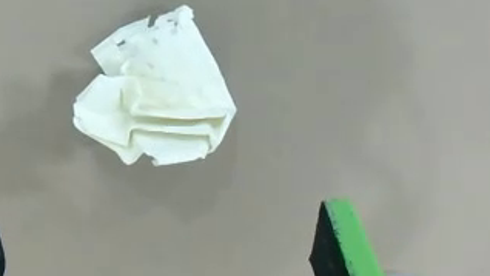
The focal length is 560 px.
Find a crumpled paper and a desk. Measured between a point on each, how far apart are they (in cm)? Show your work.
Crumpled paper: pixel (156, 88), depth ≈ 21.9 cm
Desk: pixel (446, 60), depth ≈ 22.9 cm
Difference in the image plane ≈ 12.9 cm
Depth difference = 22.9 - 21.9 = 1.0 cm
Straight-line distance = √(difference in the image plane² + depth difference²) = √(12.9² + 1.0²) = 12.9 cm
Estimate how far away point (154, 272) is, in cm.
24.9
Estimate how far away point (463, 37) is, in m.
0.227
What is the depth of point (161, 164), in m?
0.239
